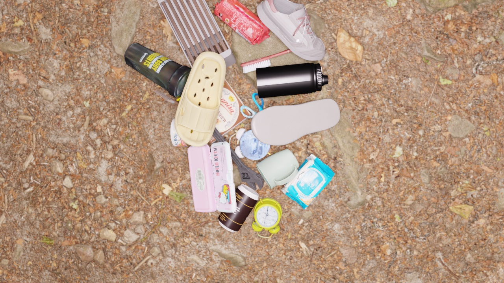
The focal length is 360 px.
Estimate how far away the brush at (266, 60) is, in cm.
105.1
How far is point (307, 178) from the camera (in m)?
1.01
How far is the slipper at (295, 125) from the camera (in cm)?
103.7
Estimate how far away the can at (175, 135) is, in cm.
104.9
